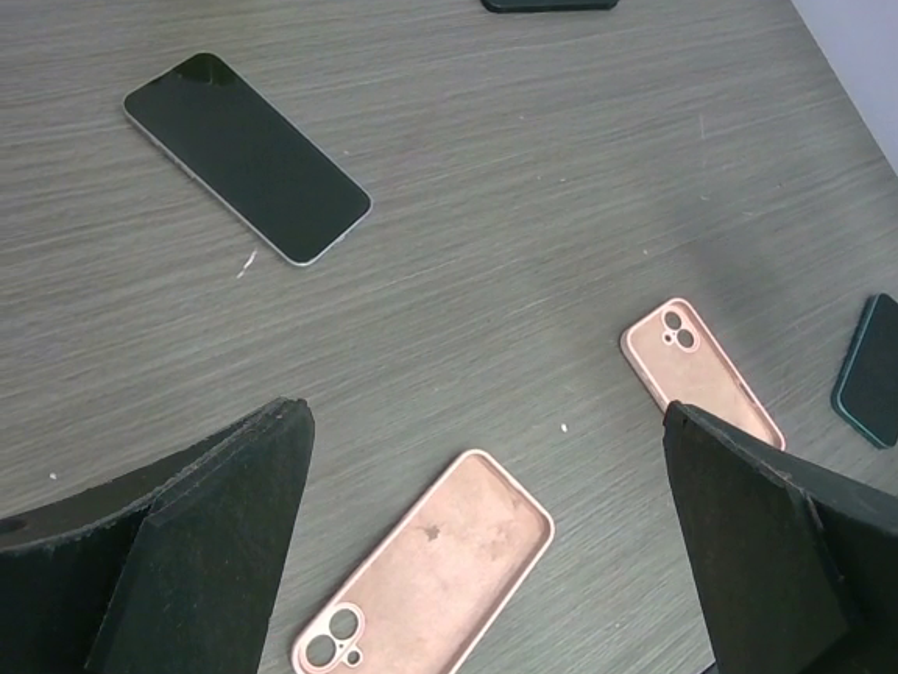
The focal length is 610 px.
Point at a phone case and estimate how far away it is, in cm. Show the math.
Pixel: (431, 588)
Endpoints: (375, 550), (477, 641)
Size in pixels = √((477 - 375)² + (641 - 550)²) = 137 px
True size ≈ 8.1 cm
Depth = focal length · true size / size in pixels = 610 · 8.1 / 137 = 36.1 cm
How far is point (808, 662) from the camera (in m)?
0.082
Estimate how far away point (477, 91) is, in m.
0.503
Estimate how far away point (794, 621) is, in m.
0.086
